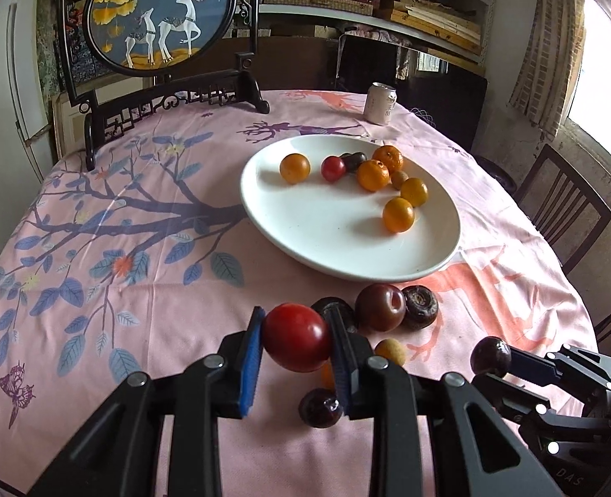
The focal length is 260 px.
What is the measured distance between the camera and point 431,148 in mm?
451

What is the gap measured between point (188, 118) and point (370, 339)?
0.523 m

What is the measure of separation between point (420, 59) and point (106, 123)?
1.391m

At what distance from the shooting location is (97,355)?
0.488 ft

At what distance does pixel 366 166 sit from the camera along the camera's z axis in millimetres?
302

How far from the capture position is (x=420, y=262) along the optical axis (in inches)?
9.57

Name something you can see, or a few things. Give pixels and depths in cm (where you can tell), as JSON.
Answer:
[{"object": "pink tabletop", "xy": [169, 292], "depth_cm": 20.2}, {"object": "round red tomato-like fruit", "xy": [297, 336], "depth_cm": 10.1}, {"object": "wide white ceramic plate", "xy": [336, 258]}]

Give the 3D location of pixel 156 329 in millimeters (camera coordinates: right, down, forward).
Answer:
(-121, 66, 178)

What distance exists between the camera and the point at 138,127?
1.376 feet

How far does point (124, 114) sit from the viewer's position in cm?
37.0

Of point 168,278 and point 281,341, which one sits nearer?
point 281,341

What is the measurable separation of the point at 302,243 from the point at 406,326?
0.124 m

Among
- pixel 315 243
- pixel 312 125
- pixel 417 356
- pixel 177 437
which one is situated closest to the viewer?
pixel 177 437

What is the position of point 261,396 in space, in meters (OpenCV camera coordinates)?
(-0.030, 0.104, 0.158)

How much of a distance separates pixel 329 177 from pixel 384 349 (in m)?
0.215

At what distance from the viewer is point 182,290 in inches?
8.08

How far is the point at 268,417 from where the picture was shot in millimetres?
148

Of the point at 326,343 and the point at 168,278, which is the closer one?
the point at 326,343
